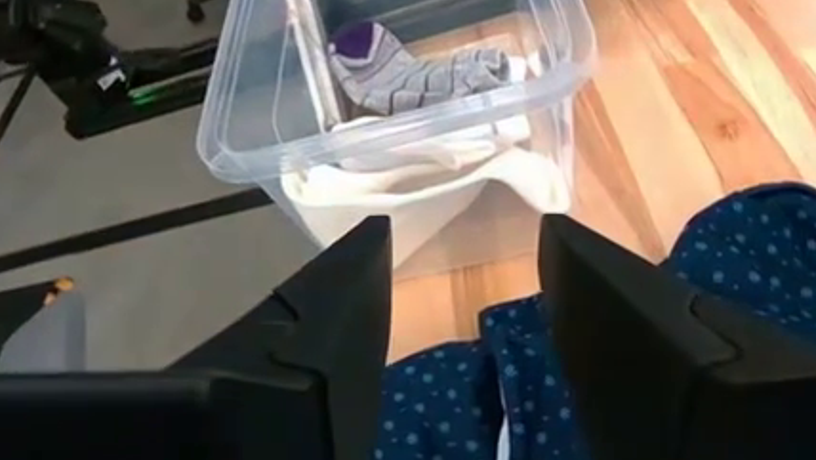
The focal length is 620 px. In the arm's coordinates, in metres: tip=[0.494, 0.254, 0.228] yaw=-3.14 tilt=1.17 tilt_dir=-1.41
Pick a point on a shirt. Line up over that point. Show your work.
Shirt: pixel (805, 277)
Going straight down, the gripper lands: below the image
Gap right in the image ≈ 0.104 m
Gap up in the image ≈ 0.097 m
Image right, in the arm's axes = (cos(yaw), sin(yaw)) = (cos(-3.14), sin(-3.14)) = (-1.000, -0.002)
Image up, in the arm's axes = (-sin(yaw), cos(yaw)) = (0.002, -1.000)
Move = gap right × image right + gap up × image up = 0.104 × (-1.000, -0.002) + 0.097 × (0.002, -1.000) = (-0.104, -0.097) m
New position = tip + move = (0.494, 0.254) + (-0.104, -0.097) = (0.390, 0.157) m
Distance to move = √((-0.104)² + (-0.097)²) = 0.142 m
Already lined up (within 0.02 m)? 0.142 ≥ 0.02, so no
